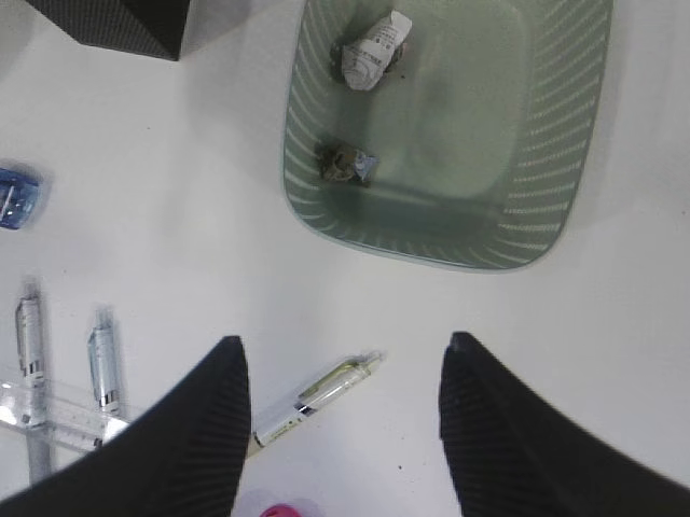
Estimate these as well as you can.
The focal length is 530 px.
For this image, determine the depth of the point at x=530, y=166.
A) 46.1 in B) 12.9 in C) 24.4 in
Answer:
B) 12.9 in
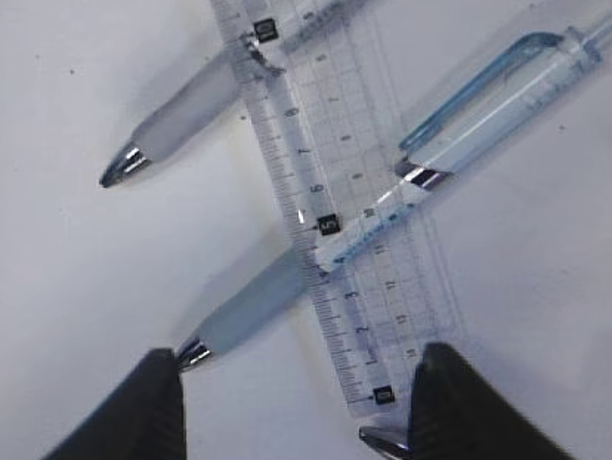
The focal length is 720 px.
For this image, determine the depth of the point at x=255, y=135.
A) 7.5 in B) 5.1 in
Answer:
A) 7.5 in
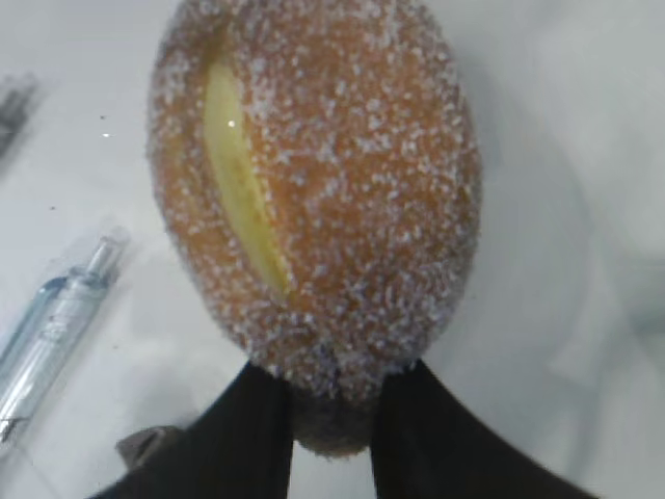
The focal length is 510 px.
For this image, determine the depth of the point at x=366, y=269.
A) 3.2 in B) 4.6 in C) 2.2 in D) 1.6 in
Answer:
A) 3.2 in
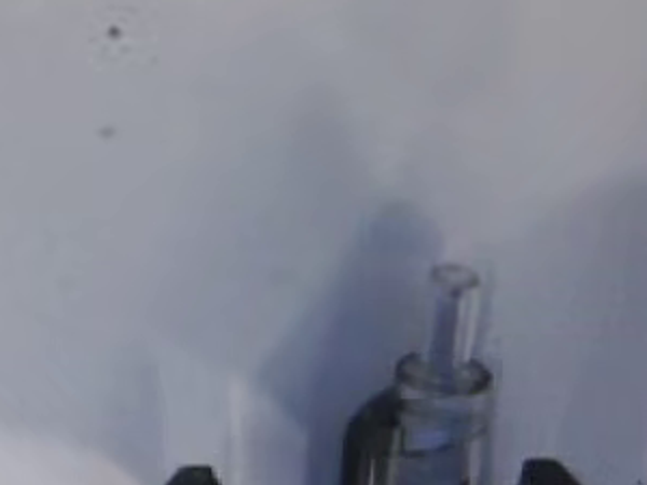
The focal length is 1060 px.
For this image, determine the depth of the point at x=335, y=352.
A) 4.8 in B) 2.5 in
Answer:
A) 4.8 in
